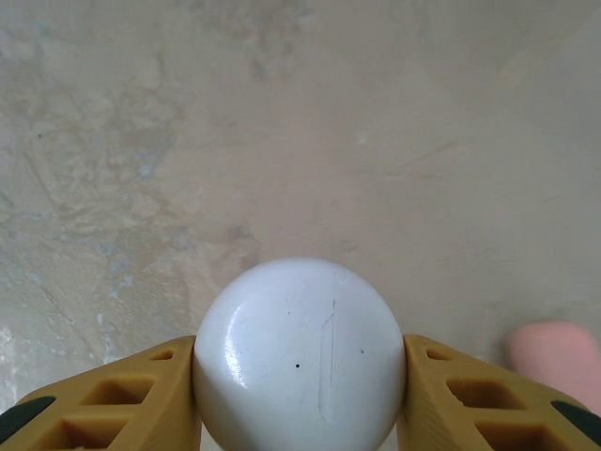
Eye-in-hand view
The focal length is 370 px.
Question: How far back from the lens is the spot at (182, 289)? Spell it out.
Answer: eighteen centimetres

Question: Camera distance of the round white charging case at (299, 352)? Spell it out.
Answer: eight centimetres

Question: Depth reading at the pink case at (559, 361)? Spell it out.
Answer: eighteen centimetres

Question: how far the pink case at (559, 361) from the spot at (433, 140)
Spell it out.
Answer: fifteen centimetres

